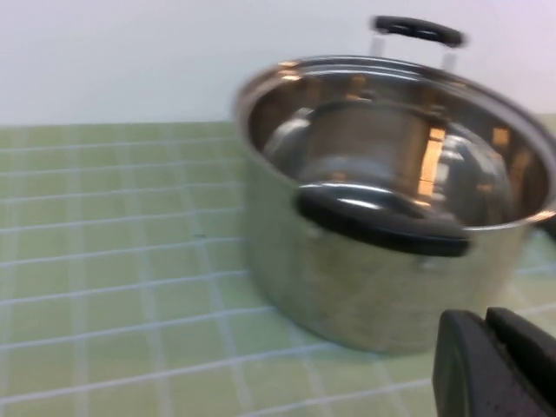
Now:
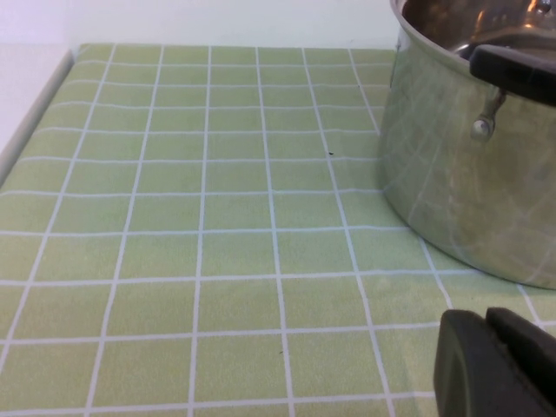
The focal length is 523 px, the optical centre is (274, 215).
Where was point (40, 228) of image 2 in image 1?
out of view
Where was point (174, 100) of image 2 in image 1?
[36, 191]
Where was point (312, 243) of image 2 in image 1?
[188, 335]
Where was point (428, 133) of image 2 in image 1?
[280, 231]
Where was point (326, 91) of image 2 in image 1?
[191, 168]
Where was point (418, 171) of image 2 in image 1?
[276, 261]
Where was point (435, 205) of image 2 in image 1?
[293, 289]
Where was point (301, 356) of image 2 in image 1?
out of view
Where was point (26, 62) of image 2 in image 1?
out of view
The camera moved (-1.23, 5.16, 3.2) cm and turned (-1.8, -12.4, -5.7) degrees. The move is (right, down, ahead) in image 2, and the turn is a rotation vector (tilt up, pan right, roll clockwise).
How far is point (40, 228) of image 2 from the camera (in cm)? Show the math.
Same point in image 1: out of view, so can't triangulate
Estimated depth ≈ 34.9 cm
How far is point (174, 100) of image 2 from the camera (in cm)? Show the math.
Same point in image 1: (36, 191)
Lens distortion: small
Corrected for the turn = (36, 191) rotated by (1.8, 12.4, 5.7) degrees = (166, 160)
Shift in y = 160 − 100 = 60 px
Pixels from centre = 160 − 215 = -55 px
Depth = (focal length × move down − pixels from centre × move ahead) / shift = (523 × 5.16 − (-55) × 3.2) / 60 = (2698.68 − (-176)) / 60 = 2874.68 / 60 = 47.9 cm
